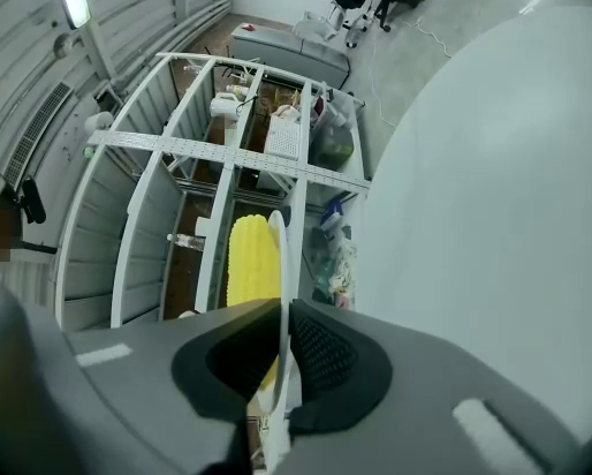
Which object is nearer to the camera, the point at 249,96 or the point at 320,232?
the point at 249,96

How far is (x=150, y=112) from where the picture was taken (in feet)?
2.920

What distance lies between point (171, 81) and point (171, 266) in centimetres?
160.3

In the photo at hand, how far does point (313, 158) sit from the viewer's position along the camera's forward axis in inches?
47.31

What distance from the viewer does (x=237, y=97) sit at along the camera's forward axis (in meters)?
0.976

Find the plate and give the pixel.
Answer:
(282, 269)

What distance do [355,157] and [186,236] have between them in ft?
3.755

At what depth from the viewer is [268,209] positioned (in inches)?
57.56

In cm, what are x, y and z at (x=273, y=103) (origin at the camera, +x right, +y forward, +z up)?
(-17.4, 114.9, 107.5)

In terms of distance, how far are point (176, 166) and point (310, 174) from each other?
811 mm

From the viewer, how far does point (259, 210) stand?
1448 mm

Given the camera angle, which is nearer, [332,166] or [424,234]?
[424,234]

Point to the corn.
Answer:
[250, 257]

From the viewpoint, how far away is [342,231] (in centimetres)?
113.1

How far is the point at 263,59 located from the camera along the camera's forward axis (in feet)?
4.341

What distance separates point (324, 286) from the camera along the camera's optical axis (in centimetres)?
115.4

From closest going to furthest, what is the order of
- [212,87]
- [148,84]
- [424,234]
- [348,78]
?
1. [424,234]
2. [148,84]
3. [212,87]
4. [348,78]

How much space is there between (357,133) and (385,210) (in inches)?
46.78

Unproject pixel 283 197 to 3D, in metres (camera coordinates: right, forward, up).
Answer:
(-0.101, 1.433, 0.334)
